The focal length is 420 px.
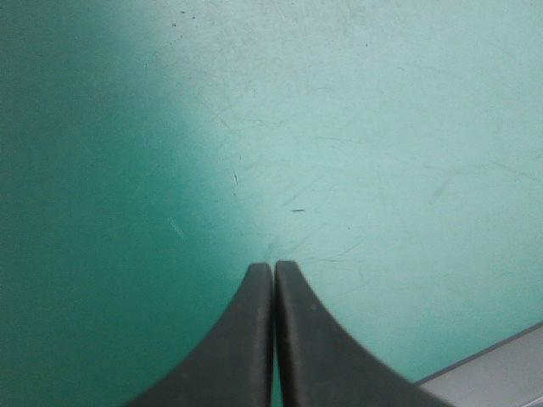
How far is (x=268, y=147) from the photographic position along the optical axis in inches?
12.13

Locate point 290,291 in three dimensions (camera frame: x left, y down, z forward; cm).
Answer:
(-0.5, 2.5, 9.7)

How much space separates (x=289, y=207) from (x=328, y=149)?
2.04 inches

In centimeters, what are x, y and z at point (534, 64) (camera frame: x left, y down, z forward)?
(-19.8, -8.9, 31.6)

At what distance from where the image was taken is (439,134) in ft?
1.000

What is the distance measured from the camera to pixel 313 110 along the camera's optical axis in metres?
0.315

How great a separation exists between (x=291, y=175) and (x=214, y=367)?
0.236 meters

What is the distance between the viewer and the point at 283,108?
0.316 meters

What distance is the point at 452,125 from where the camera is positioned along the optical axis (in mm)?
306

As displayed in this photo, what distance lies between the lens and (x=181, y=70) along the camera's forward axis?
0.329m

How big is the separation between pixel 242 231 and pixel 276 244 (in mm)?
25

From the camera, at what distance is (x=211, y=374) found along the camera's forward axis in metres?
0.067

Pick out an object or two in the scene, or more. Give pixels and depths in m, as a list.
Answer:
- teal-green cover [86, 211]: 0.300 m

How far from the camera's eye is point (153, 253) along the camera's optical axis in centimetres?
29.0

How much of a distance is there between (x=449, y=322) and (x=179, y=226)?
0.618ft
